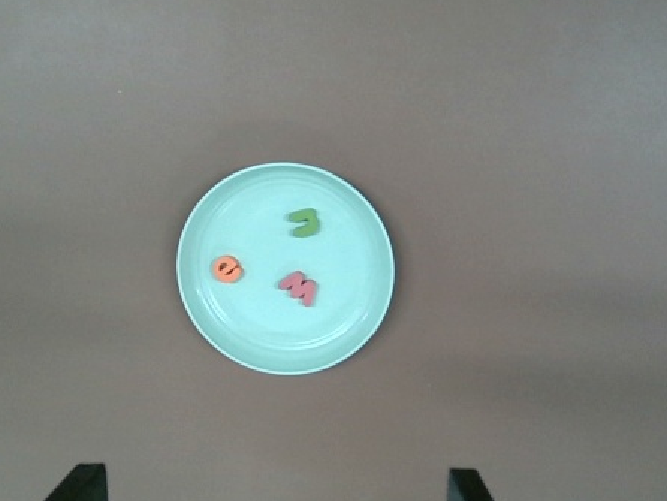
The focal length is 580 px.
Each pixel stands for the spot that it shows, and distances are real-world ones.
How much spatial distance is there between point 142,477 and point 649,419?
0.520 meters

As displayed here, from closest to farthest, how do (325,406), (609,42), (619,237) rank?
1. (609,42)
2. (619,237)
3. (325,406)

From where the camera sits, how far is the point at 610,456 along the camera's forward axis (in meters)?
0.573

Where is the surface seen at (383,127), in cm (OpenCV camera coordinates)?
(4.4, -10.9, 52.1)

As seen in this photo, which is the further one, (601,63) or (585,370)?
(585,370)

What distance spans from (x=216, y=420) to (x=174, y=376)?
63 millimetres

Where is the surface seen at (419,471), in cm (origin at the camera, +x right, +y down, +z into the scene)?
(8.8, 22.7, 58.6)

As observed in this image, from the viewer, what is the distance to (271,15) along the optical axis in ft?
1.659

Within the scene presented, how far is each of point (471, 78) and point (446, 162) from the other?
7.4 cm

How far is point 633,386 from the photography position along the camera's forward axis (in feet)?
1.828

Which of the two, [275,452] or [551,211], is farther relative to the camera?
[275,452]

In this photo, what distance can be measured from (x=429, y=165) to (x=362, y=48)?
0.117 metres

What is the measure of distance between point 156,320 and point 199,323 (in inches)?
2.18

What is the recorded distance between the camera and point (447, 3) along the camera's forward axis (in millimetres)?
498

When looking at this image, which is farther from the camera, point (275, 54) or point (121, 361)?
point (121, 361)

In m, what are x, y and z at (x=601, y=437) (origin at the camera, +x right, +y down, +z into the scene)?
(0.266, 0.185, 0.569)

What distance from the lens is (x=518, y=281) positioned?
543 millimetres

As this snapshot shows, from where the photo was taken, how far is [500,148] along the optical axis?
52.0 cm

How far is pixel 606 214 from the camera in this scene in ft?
1.727

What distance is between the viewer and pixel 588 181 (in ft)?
1.711

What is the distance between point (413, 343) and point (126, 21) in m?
0.394

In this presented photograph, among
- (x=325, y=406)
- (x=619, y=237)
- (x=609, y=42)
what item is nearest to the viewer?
(x=609, y=42)

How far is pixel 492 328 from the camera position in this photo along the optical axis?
55.2 cm
